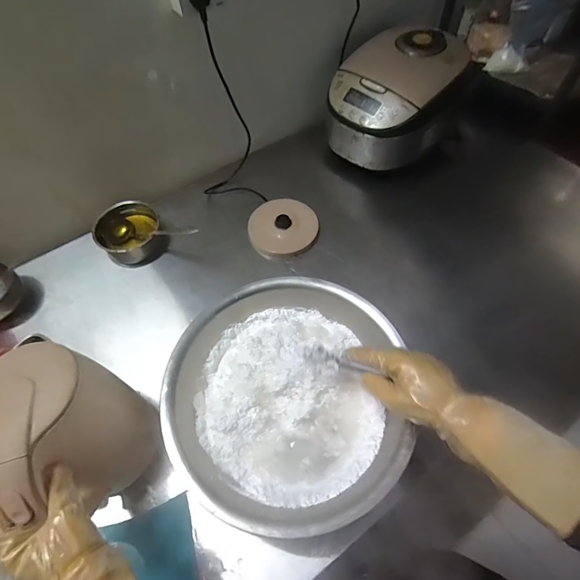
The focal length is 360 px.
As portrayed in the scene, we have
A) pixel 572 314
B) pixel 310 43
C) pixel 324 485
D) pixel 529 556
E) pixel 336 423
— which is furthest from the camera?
pixel 572 314

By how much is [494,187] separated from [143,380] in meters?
1.290

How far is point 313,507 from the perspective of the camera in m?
0.476

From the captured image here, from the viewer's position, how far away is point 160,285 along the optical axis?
0.757 metres

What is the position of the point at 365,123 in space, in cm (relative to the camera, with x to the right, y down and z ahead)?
(16.5, -36.6, 78.5)

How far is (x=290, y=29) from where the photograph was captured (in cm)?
73.0

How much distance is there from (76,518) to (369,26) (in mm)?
1335

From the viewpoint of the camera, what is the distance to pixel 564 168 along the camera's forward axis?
989mm

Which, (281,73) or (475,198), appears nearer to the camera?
(281,73)

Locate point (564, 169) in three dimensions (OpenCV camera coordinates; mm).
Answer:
(764, -335, 993)

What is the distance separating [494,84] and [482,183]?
37.7 cm

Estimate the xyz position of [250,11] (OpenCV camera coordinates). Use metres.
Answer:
(-0.075, -0.523, 0.667)

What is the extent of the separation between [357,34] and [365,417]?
113.0cm

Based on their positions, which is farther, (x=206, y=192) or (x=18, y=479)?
(x=206, y=192)

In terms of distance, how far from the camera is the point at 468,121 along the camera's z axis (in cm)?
116.3

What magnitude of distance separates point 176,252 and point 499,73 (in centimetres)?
101.1

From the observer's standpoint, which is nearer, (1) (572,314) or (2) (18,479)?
(2) (18,479)

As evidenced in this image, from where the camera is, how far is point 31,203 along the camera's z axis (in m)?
0.773

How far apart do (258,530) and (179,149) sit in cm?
76.1

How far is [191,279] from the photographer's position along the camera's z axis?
76.9 centimetres

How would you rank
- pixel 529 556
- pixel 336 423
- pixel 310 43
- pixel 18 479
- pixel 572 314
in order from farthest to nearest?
pixel 572 314
pixel 310 43
pixel 529 556
pixel 336 423
pixel 18 479

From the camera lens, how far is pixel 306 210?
2.682 feet

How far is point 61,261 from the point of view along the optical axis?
80.8cm
